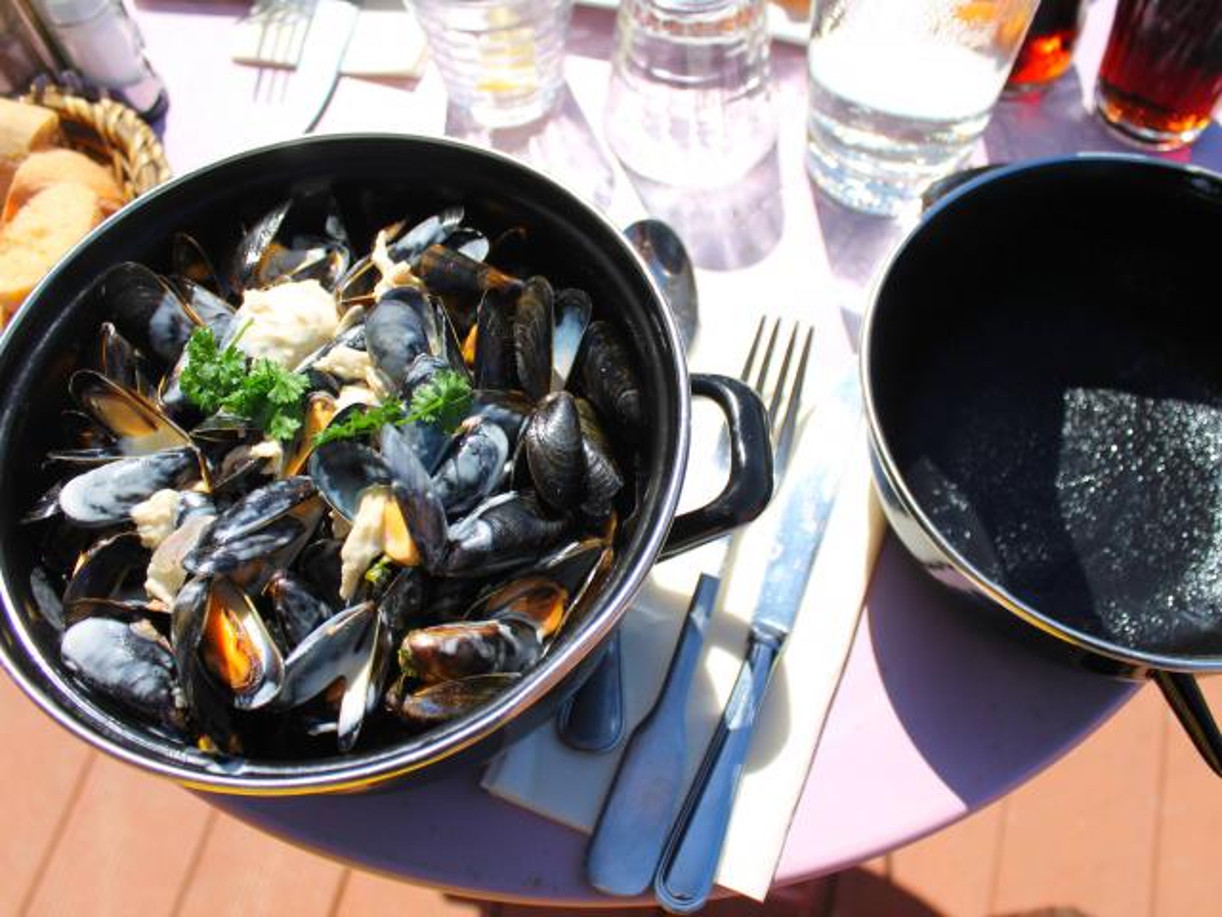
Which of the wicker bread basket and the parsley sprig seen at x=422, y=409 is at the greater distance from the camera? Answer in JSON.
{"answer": "wicker bread basket"}
